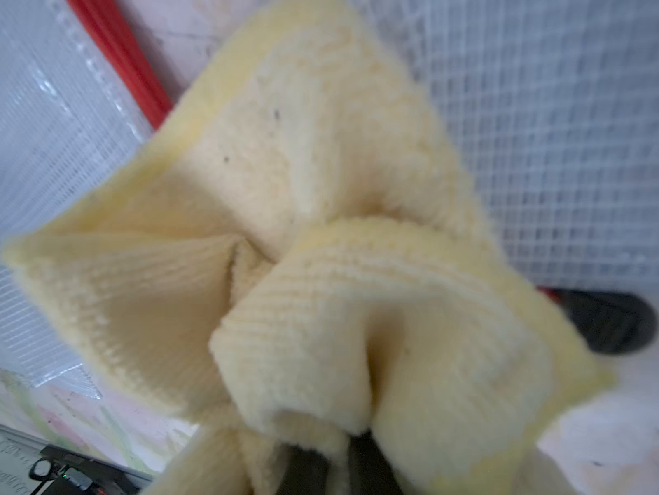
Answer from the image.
- Find the depth of the spot at 394,465. A rough figure will do. Reply in plain English.
- Roughly 64 mm from the viewpoint.
- What's the z-distance of the spot at 462,147 from the camera? A rough figure will do. Reply in plain English.
- About 57 mm from the camera.
- Give me the range from the camera to the spot at 73,214. A rough figure will do. Reply in plain English.
- Around 61 mm.
- Is the camera more than 50 mm away from the spot at 51,41? (yes/no)
- yes
